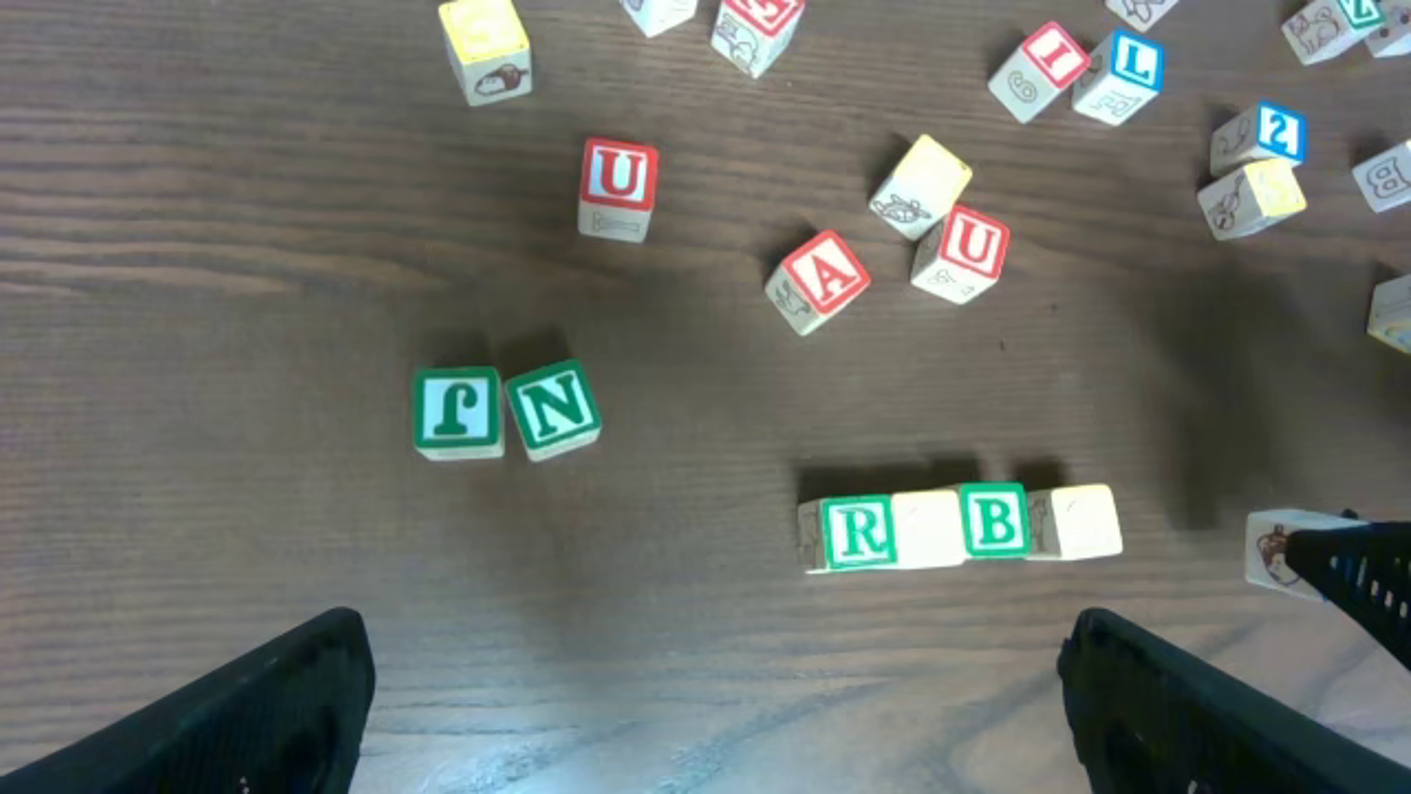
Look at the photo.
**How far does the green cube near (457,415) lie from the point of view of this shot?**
26.0 cm

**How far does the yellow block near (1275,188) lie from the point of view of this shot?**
36.6 cm

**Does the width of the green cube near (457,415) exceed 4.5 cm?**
no

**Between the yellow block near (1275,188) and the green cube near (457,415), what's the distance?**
41.4 cm

